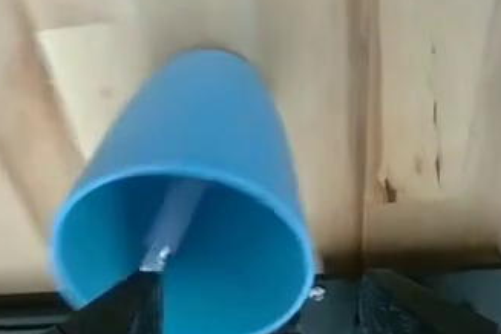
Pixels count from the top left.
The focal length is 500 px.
1. Gripper-to-blue cup alignment offset, please.
1.7 cm to the left, then 2.6 cm up.
2. How far is the blue cup beyond where the jaws currently end, along the gripper axis?
3.3 cm.
